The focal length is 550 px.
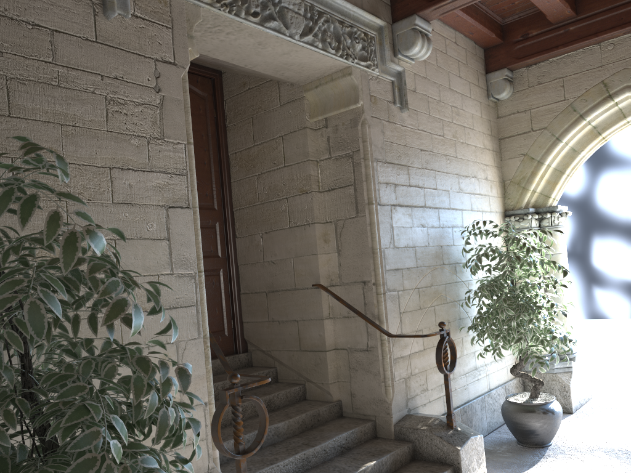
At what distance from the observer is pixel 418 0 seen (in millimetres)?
3499

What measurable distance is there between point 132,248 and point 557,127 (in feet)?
12.4

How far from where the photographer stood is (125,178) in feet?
6.76

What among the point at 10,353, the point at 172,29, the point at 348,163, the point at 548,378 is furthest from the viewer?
the point at 548,378

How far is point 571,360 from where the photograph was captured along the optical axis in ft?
15.3

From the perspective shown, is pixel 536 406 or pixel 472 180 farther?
pixel 472 180

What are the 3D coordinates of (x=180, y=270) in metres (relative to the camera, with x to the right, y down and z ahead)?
(-0.55, 0.04, 2.21)

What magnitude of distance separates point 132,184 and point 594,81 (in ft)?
12.6

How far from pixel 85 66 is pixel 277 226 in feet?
6.11

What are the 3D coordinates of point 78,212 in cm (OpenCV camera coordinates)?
(-44, -9, 102)

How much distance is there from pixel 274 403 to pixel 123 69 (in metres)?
2.13

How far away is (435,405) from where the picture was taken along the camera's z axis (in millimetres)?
3627

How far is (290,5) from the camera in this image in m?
2.81

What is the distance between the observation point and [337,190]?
3.45 m

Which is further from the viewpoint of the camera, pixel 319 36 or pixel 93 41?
pixel 319 36

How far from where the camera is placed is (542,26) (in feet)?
14.5

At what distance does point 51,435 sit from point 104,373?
0.16m

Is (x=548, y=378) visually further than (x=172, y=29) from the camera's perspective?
Yes

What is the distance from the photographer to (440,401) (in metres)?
3.68

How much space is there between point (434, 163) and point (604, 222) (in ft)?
10.3

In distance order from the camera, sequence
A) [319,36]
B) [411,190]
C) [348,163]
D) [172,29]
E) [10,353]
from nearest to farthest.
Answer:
[10,353] → [172,29] → [319,36] → [348,163] → [411,190]

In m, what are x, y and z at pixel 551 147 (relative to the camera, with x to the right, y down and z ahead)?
(1.97, -0.95, 4.54)

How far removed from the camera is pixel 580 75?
438cm
